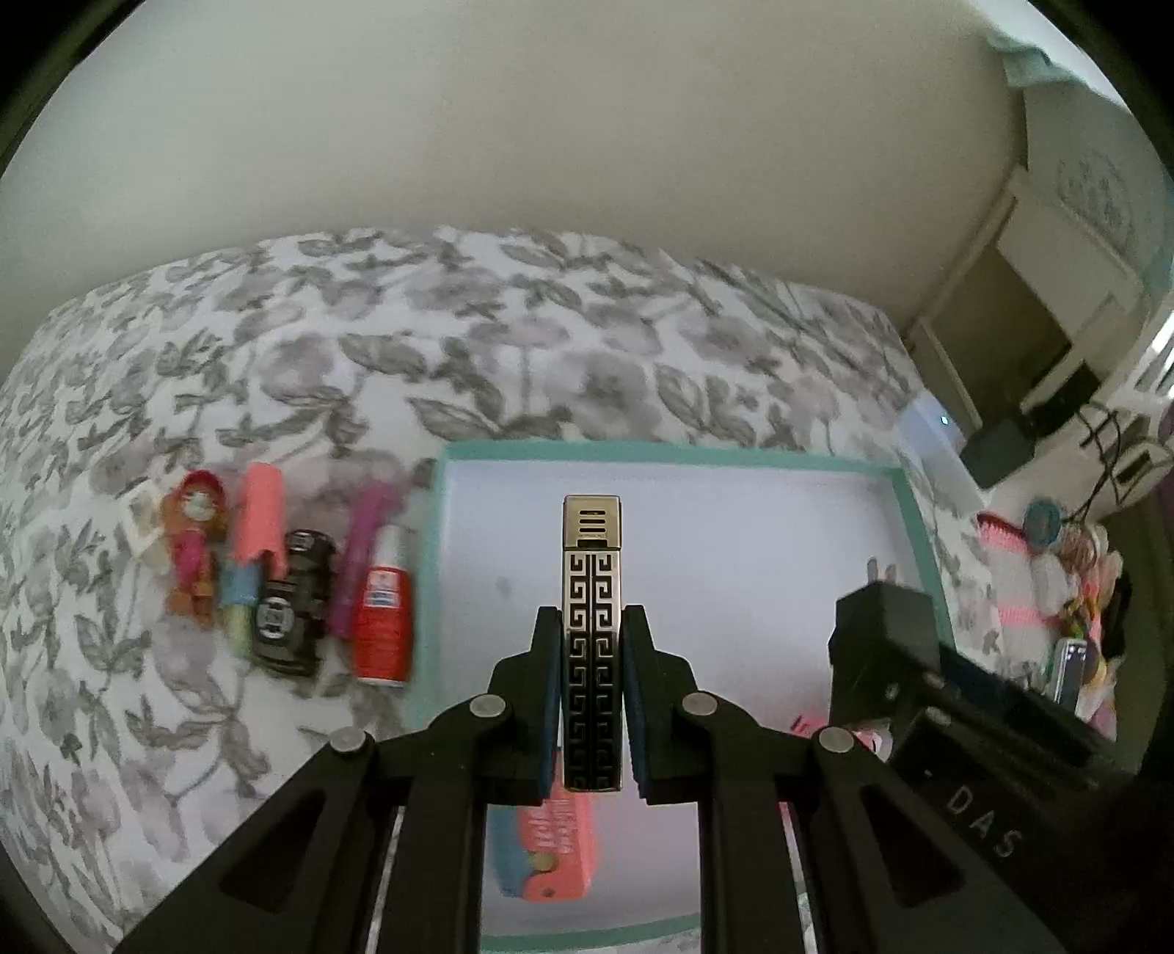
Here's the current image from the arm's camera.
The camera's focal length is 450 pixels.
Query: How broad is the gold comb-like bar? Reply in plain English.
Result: I'd put it at 14 millimeters.
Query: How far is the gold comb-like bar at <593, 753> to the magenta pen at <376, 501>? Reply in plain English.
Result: Best guess: 166 millimeters.
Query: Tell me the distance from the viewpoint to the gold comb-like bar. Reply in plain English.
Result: Looks like 103 millimeters.
